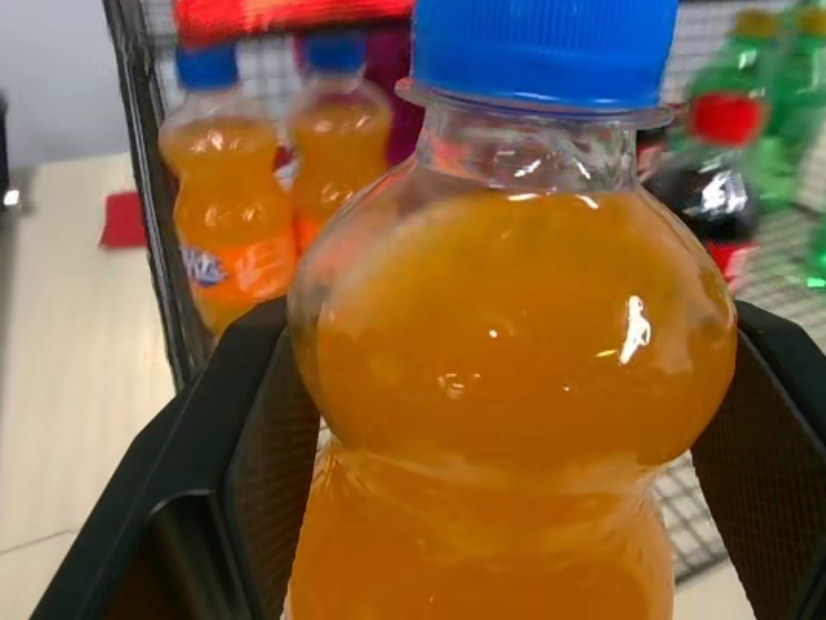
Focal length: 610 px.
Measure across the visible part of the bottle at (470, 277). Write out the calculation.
True span ≈ 5.3 cm
Opposite edges: (296, 277), (722, 279)
Span in the image = √((722 − 296)² + (279 − 277)²) = 426 px
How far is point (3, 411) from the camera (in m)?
0.320
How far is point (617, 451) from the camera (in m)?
0.068
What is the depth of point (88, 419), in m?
0.319
